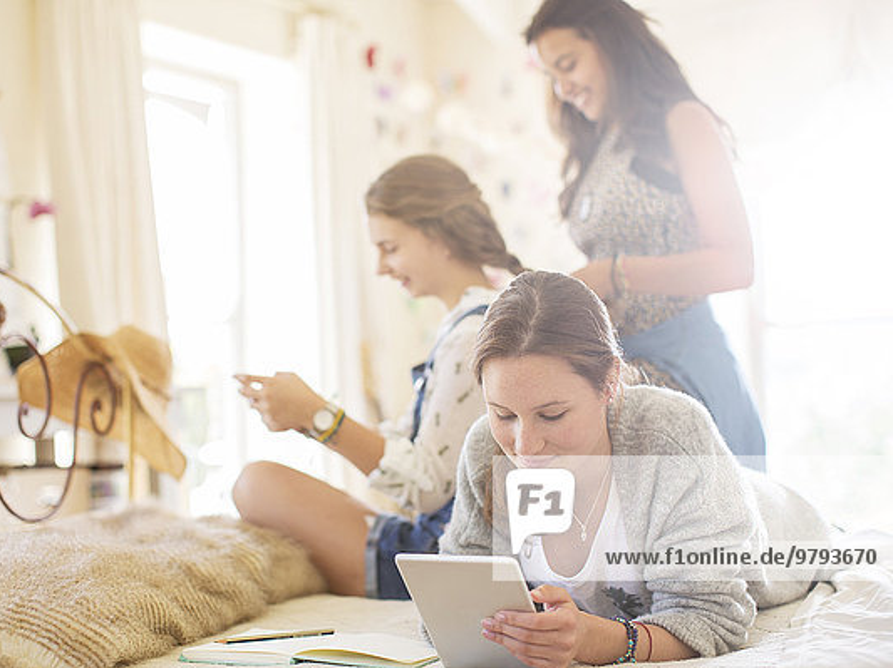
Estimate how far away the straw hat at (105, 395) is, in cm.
177.7
